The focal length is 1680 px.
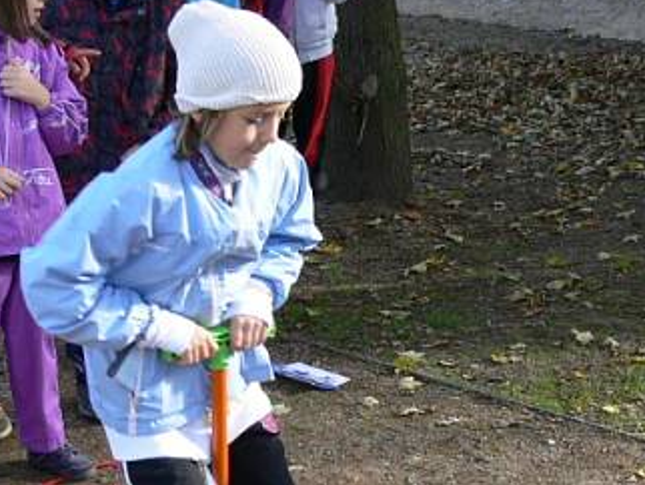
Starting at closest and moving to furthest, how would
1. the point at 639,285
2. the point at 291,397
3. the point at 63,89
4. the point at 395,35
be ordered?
1. the point at 63,89
2. the point at 291,397
3. the point at 639,285
4. the point at 395,35

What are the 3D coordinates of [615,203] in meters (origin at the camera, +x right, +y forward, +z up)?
(1.59, 9.12, 0.21)

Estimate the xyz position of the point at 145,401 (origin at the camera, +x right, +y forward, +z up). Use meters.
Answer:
(-0.37, 3.49, -0.33)

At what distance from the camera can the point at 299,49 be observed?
27.1ft

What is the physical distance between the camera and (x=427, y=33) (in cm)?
1561

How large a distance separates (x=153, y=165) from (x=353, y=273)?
4603mm

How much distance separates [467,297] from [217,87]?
4.36 meters

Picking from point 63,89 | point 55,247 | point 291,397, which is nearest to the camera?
point 55,247

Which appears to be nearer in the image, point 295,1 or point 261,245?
point 261,245

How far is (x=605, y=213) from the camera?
29.3 feet

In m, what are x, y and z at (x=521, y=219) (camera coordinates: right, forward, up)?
(1.05, 8.90, 0.12)

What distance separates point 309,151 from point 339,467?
317 cm

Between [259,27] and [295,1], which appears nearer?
[259,27]

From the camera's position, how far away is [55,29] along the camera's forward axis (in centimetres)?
571

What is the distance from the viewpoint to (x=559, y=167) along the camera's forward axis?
32.9 ft

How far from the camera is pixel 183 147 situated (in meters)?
3.47

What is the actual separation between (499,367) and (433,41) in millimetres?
8757

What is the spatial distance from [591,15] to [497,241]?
23.2 feet

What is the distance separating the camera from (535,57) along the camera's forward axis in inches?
550

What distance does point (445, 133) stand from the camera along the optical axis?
36.8 feet

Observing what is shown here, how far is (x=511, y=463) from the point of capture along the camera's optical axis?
225 inches

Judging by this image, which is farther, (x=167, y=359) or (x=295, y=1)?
(x=295, y=1)

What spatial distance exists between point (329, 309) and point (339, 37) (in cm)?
200
